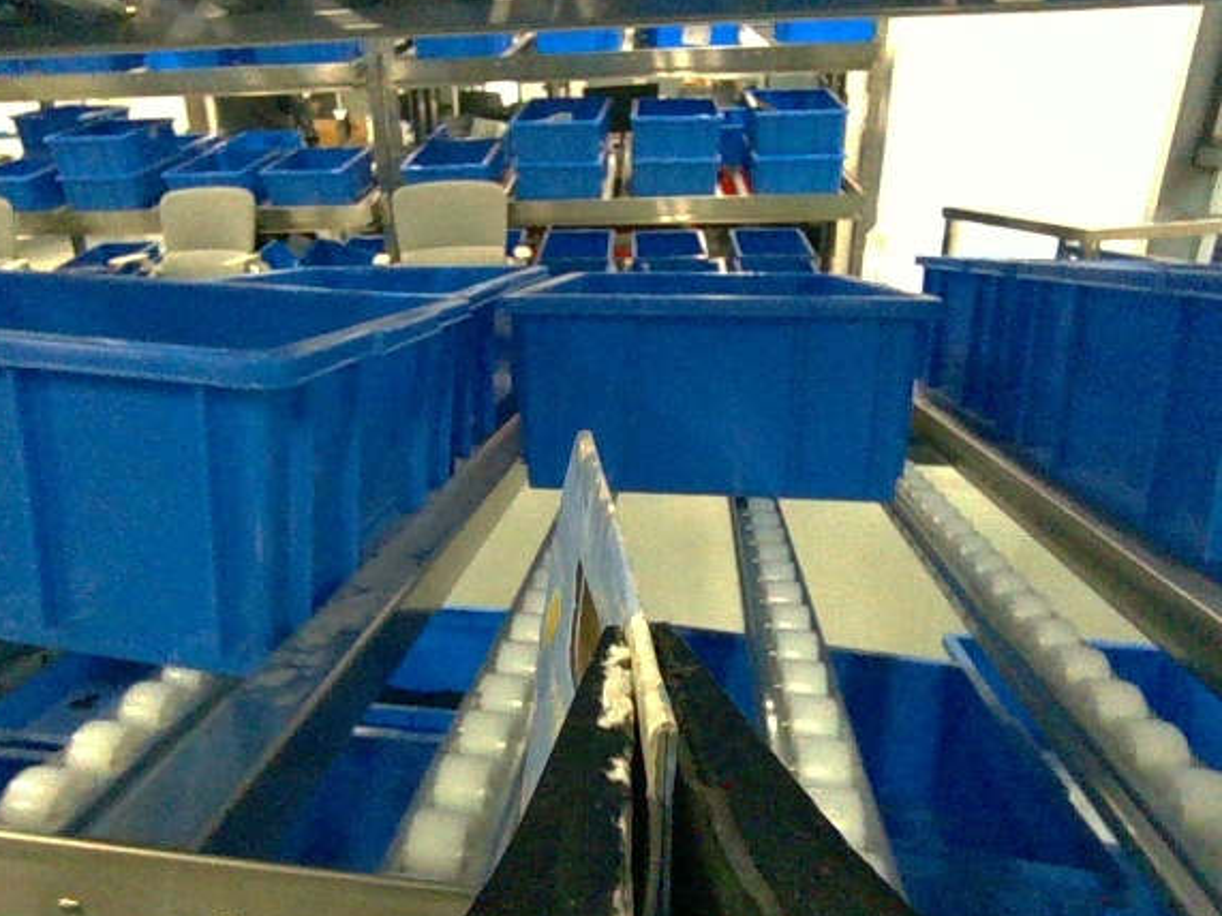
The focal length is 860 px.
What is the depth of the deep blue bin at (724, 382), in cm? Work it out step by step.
Real size ≈ 32.7 cm
Endpoints: (516, 376), (910, 389)
Size in the image = sqrt((910 - 516)^2 + (389 - 376)^2) = 394 px
Distance = focal length * real size / size in the image = 860 * 32.7 / 394 = 71.4 cm
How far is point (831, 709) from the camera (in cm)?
41.8
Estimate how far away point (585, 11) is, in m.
0.955
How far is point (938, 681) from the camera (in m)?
0.880
